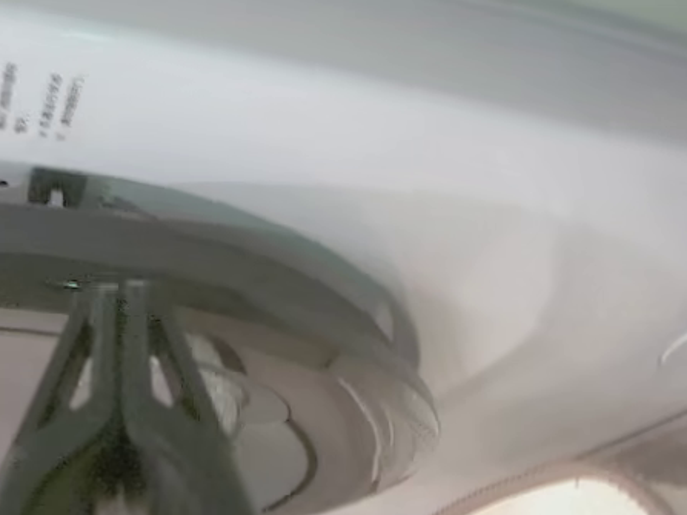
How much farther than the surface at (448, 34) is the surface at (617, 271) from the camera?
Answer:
The surface at (617, 271) is farther by 5.1 in.
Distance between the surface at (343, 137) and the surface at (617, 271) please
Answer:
They're about 7.1 in apart.
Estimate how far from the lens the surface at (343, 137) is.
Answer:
I'd say 10.9 in.
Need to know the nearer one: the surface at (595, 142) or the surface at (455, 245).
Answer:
The surface at (595, 142), I think.
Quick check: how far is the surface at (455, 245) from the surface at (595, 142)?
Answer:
Just about 2.9 in.
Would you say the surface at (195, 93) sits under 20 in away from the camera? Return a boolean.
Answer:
True
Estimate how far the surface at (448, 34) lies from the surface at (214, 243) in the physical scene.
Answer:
It's about 4.2 in.
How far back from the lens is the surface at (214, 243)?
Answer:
Its depth is about 10.8 in.
